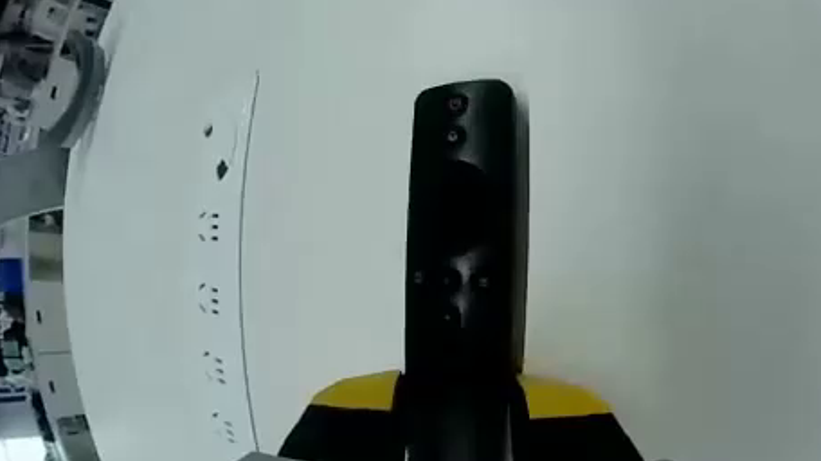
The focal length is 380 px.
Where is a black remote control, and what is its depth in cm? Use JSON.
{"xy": [465, 168], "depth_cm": 12.1}
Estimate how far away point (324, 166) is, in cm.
16.9
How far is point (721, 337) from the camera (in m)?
0.105
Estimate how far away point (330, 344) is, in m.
0.156
